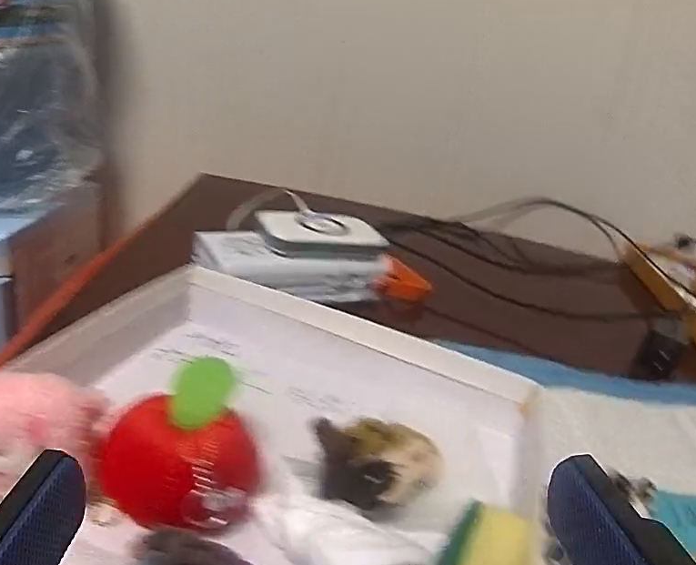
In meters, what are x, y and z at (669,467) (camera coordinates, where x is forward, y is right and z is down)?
(0.336, 0.230, 0.127)

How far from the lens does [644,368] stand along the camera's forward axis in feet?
1.544

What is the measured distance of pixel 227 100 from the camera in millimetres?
750

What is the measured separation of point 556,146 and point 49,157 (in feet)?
2.218

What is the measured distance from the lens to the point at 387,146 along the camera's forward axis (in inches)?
30.17

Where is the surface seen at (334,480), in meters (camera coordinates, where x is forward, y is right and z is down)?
(0.224, -0.005, 0.082)

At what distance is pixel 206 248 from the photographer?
0.418 metres

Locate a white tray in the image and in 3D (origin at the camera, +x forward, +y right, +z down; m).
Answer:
[233,296], at (0.376, -0.078, 0.009)

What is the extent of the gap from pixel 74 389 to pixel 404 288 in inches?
12.67

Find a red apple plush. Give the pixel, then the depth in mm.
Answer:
(178,469), 204 mm

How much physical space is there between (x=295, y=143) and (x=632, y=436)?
0.583 m

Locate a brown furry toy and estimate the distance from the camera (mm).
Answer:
[388,464], 235 mm

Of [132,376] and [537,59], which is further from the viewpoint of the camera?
[537,59]

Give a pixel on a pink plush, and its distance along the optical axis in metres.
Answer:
(5,432), 0.184 metres

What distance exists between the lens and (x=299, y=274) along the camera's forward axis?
0.425 meters

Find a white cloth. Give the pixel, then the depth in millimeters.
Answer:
(360, 550), 184 millimeters

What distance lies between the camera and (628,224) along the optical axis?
0.786m

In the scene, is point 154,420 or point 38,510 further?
point 154,420

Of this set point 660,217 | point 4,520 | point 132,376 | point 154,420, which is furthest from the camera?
point 660,217

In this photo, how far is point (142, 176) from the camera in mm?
798

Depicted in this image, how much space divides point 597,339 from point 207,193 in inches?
18.75

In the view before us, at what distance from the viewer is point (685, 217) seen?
77.4 centimetres
